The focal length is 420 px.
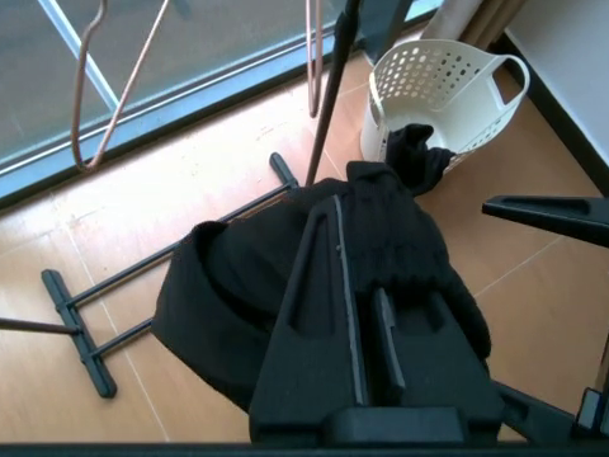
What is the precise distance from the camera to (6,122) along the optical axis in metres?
1.14

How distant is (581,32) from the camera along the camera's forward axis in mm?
1295

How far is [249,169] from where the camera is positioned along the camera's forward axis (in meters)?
1.39

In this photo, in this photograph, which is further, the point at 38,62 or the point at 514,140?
the point at 514,140

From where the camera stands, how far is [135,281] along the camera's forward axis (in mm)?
1255

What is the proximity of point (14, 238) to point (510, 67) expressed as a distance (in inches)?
71.91

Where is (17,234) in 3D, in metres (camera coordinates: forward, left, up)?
(1.265, 0.865, -0.017)

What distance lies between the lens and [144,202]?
1326 millimetres

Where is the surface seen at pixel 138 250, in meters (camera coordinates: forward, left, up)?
(1.279, 0.505, -0.068)

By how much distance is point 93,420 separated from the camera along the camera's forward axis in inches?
45.02

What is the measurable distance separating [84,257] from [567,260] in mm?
1585

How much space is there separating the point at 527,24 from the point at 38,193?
1758 mm

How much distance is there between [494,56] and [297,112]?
2.150 ft

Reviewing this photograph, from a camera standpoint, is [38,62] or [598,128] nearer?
[38,62]

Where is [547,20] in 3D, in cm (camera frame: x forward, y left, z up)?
(137.9, -83.9, 71.7)

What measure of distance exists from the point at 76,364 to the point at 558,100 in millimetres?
1830

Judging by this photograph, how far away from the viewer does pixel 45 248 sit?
1258mm

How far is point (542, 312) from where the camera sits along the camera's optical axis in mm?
1328

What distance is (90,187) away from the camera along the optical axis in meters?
1.33

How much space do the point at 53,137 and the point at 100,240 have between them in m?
0.35
